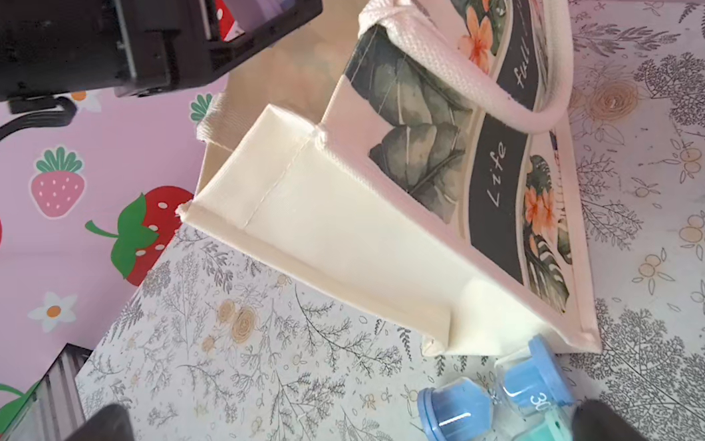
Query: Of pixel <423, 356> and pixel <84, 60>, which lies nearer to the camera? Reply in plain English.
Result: Pixel <84, 60> is closer to the camera.
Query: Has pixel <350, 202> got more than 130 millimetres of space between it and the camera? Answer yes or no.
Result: yes
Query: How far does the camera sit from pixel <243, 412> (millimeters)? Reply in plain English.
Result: 475 millimetres.
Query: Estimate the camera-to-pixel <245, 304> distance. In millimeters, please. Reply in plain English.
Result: Somewhere near 544 millimetres.
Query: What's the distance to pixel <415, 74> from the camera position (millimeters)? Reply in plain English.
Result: Its depth is about 203 millimetres.
